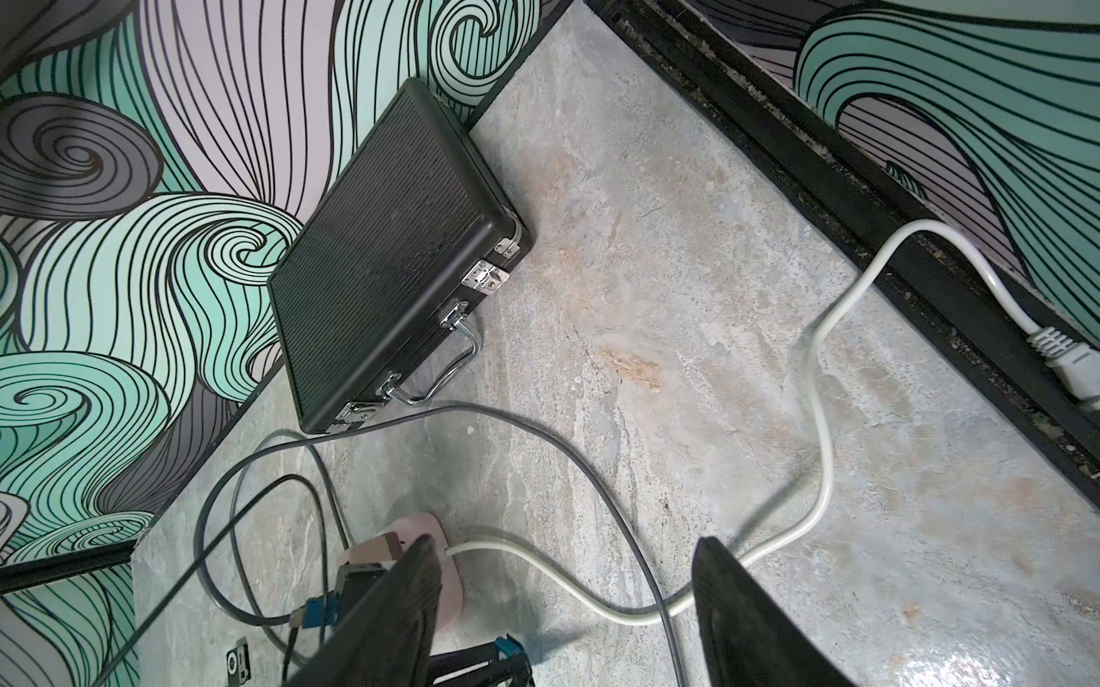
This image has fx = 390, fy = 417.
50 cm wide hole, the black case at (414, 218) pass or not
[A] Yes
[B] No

[A]

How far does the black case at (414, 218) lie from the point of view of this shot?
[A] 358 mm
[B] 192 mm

[A]

